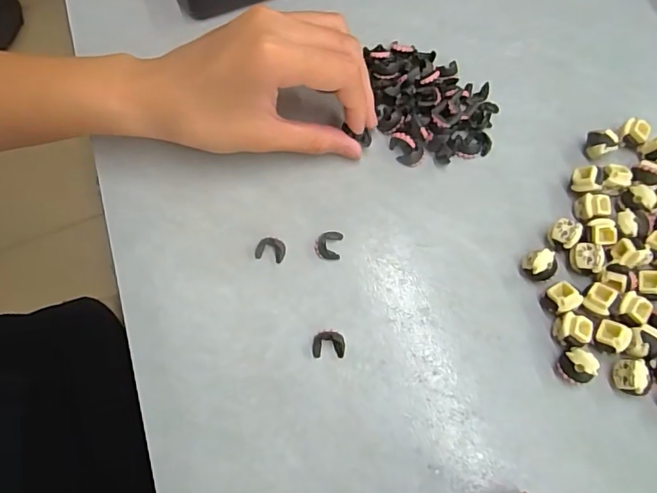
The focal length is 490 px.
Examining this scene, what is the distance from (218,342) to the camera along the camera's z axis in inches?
9.95

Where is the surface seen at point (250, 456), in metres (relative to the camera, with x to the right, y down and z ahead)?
(-0.037, 0.099, 0.230)

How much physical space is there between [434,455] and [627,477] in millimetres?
85

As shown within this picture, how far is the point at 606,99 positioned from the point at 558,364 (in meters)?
0.175

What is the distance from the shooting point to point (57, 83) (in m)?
0.261

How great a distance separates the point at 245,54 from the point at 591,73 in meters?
0.225

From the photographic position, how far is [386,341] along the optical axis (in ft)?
0.816

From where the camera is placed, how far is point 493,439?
22.7 centimetres

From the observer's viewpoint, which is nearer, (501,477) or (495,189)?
(501,477)

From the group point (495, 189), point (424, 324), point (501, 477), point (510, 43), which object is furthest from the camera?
point (510, 43)

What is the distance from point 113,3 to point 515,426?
382 millimetres

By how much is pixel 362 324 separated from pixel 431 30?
0.207 m

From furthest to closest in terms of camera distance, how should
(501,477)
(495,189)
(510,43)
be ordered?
(510,43) > (495,189) > (501,477)

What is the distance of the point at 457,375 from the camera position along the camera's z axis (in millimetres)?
240

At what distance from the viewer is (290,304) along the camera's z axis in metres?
0.259

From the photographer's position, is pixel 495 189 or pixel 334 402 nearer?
pixel 334 402

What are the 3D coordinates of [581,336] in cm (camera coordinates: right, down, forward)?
(11.9, 4.2, 23.1)

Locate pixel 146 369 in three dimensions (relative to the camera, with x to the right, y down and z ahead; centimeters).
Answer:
(-9.3, 6.3, 25.0)

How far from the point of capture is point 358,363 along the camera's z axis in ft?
0.804

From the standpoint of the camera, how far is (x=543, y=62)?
315mm

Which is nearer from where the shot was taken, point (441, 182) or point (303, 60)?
point (303, 60)

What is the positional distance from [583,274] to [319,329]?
0.458 feet

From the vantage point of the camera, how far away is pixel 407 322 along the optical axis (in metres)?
0.251
